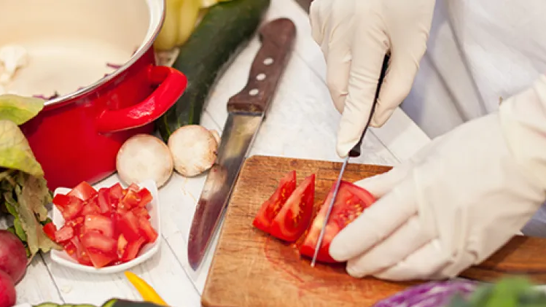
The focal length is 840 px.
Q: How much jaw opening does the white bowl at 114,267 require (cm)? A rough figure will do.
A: roughly 10 centimeters
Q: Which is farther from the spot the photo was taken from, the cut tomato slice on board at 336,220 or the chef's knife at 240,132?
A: the chef's knife
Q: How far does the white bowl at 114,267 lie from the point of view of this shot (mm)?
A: roughly 735 millimeters
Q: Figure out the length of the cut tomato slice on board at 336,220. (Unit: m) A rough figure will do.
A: roughly 0.08 meters
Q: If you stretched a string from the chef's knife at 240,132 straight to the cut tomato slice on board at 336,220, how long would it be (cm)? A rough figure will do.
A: roughly 17 centimeters
